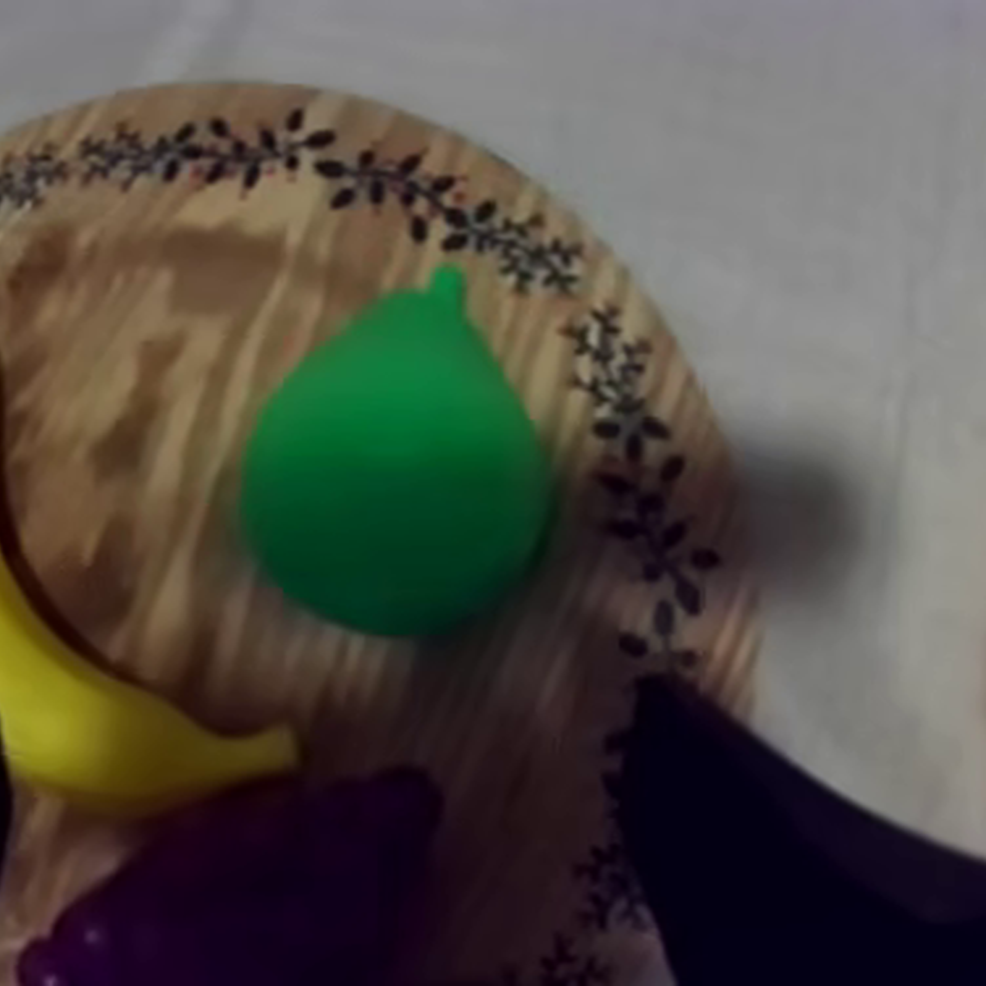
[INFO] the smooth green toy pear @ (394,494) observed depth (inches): 8
